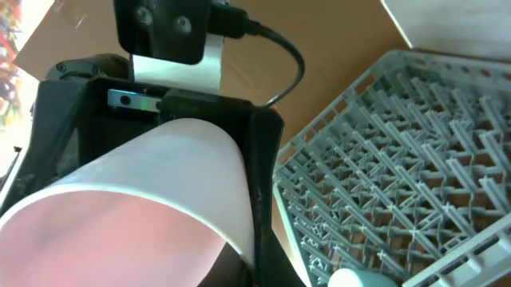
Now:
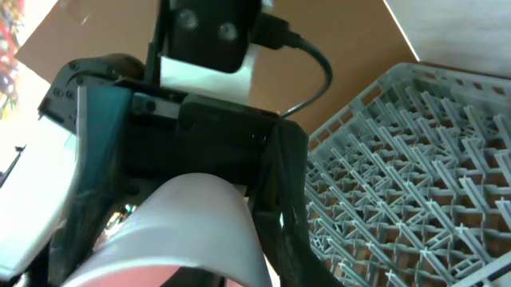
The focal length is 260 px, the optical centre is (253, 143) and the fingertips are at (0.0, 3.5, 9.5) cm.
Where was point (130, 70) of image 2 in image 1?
[116, 69]
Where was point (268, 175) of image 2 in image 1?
[250, 158]
